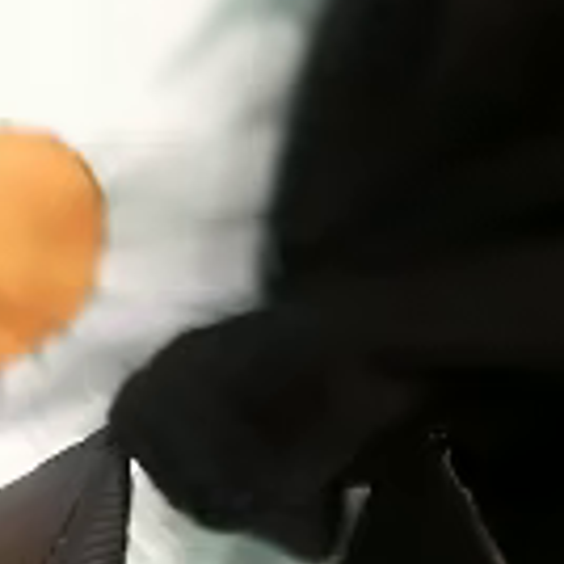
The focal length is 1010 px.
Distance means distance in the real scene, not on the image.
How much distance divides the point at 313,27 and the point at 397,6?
18 mm

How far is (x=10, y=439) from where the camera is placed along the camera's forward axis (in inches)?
6.53

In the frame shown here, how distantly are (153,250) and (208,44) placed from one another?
3.5 cm

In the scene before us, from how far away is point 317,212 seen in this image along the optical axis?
7.36 inches

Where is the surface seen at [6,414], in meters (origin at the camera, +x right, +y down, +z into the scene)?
(-0.044, 0.021, 0.163)

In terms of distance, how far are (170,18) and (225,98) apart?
0.71 inches

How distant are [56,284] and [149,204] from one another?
0.020m

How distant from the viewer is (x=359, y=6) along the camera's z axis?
177 millimetres

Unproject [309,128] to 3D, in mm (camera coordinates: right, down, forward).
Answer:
(5, -27, 181)

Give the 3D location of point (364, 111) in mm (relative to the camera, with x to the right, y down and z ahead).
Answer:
(15, -31, 184)

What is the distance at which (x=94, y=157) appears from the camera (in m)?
0.154

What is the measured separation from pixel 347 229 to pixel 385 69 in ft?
0.097

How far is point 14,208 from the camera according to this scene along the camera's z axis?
0.149 m

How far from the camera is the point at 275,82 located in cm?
17.2

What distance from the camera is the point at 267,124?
175 millimetres

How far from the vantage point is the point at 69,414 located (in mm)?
172

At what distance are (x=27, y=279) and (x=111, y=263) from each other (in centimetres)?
1.5

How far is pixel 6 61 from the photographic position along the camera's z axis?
138mm
